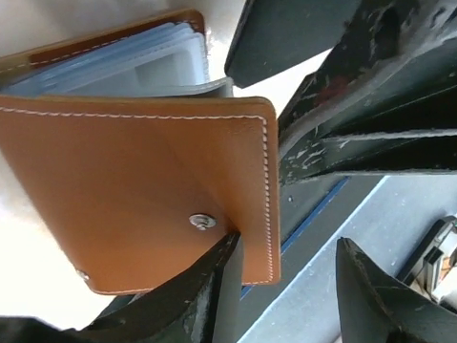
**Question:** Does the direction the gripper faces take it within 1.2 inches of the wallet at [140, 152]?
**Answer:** no

